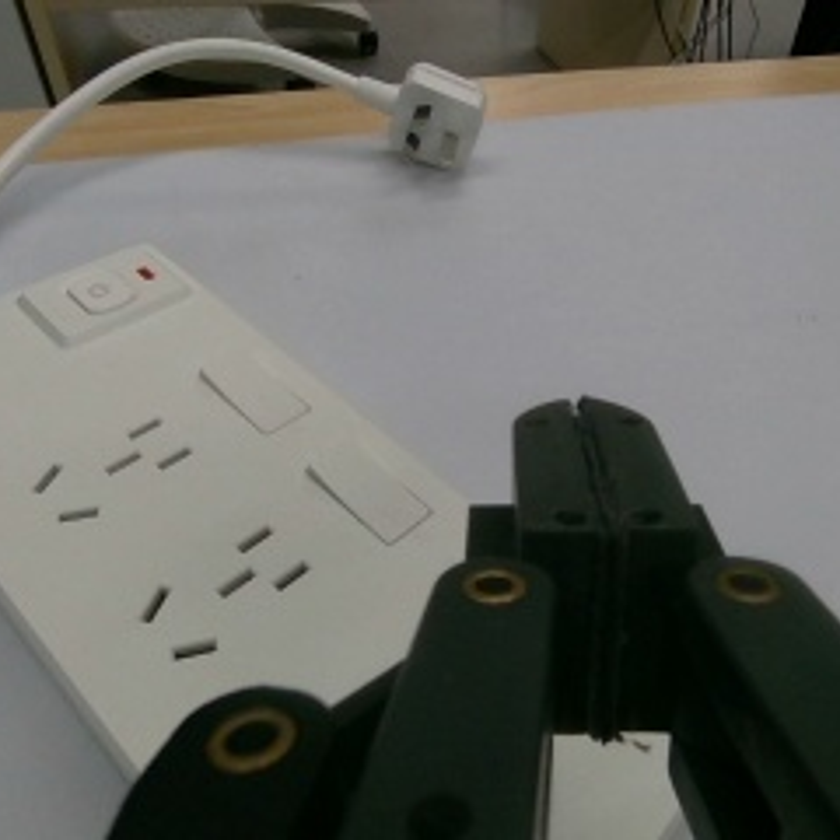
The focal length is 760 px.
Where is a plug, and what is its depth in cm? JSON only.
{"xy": [439, 113], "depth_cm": 30.8}
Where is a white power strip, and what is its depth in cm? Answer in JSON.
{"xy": [211, 537], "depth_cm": 16.4}
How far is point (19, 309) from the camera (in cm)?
20.6
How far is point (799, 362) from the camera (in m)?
0.266
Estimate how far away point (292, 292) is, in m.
0.264
